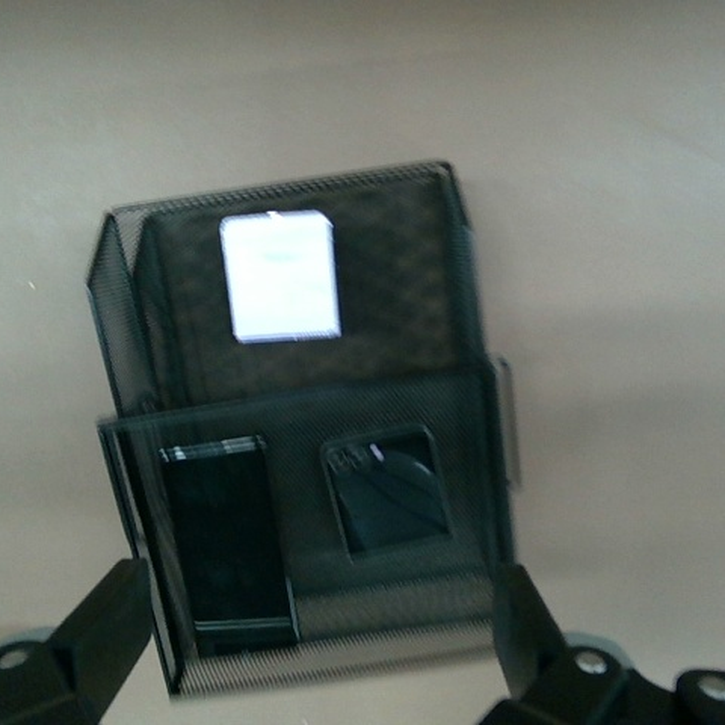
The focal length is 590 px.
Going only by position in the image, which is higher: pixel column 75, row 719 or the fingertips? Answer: The fingertips are higher in the image.
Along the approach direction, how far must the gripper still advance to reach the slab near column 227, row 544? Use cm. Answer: Around 23.2 cm to go.
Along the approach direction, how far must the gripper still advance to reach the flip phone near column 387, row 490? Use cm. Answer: Around 23.1 cm to go.
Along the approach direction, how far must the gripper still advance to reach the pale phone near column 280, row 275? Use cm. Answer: Around 25.7 cm to go.
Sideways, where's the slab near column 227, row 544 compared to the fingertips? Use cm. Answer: For the slab near column 227, row 544: 8.3 cm left.
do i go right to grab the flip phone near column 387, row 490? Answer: Yes
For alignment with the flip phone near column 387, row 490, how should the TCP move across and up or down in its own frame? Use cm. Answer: Move 2.7 cm right and 5.3 cm down.
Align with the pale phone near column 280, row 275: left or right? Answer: I'm going with left.
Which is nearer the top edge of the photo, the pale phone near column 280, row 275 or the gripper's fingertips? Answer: The pale phone near column 280, row 275 is closer to the top edge than the gripper's fingertips.
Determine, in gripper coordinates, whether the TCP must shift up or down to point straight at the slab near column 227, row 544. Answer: Shift down.
